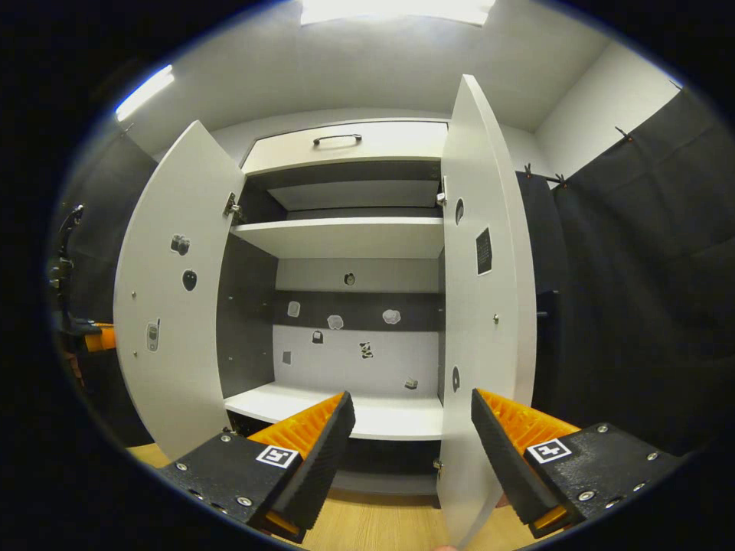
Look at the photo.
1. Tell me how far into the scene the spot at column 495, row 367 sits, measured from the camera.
That's 13.0 cm.
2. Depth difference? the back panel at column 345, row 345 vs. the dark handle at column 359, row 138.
It's 11.7 cm deeper.
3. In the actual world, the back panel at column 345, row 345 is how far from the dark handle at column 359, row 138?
My estimate is 59.2 cm.
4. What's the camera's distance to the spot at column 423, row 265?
Depth: 65.0 cm.
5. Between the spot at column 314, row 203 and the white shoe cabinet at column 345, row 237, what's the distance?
Just about 26.1 cm.
